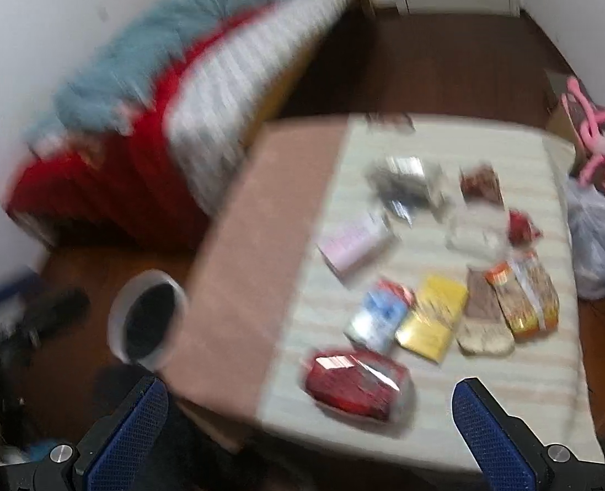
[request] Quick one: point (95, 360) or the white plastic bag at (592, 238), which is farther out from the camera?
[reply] Point (95, 360).
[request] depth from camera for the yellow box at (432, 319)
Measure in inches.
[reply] Approximately 15.2 in.
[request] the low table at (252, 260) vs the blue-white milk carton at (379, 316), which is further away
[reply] The low table.
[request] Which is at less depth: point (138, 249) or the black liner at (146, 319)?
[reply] The black liner at (146, 319).
